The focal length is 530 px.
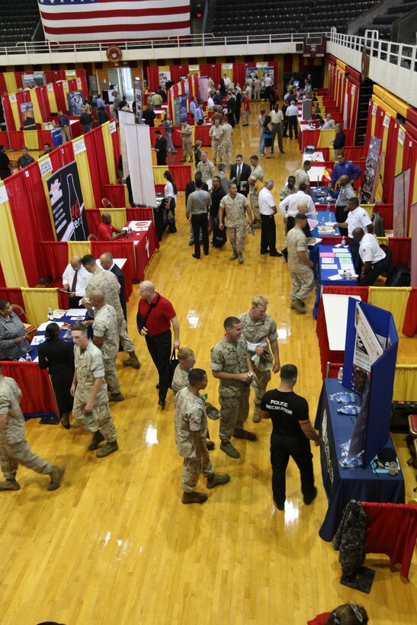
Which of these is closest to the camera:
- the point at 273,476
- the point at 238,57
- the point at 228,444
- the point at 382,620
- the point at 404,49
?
the point at 382,620

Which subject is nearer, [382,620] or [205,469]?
[382,620]

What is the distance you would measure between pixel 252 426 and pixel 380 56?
9292 mm

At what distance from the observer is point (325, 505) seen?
16.0ft

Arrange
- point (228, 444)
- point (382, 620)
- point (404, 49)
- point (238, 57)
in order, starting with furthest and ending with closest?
point (238, 57), point (404, 49), point (228, 444), point (382, 620)

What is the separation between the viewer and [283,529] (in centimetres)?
468

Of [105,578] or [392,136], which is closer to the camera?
[105,578]

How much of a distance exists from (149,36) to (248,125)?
10210mm

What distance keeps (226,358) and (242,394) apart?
57cm

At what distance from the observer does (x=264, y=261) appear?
10.0 meters

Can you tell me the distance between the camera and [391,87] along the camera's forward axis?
10.4m

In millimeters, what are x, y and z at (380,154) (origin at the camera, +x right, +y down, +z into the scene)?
(3531, -3257, 10977)

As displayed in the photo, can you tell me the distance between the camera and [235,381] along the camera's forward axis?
5.04 meters

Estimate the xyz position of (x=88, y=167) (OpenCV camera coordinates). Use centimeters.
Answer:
(-257, -310, 1139)

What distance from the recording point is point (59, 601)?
4.15m

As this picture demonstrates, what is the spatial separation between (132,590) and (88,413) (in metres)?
1.69

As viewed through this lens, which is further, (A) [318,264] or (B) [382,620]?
(A) [318,264]

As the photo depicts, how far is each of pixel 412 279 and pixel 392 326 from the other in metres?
3.78

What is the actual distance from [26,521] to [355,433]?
3075mm

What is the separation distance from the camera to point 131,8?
27.9 m

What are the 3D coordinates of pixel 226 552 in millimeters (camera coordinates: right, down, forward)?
(148, 2025, 4504)

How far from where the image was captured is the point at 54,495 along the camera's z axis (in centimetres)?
518

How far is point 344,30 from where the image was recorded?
2464 cm
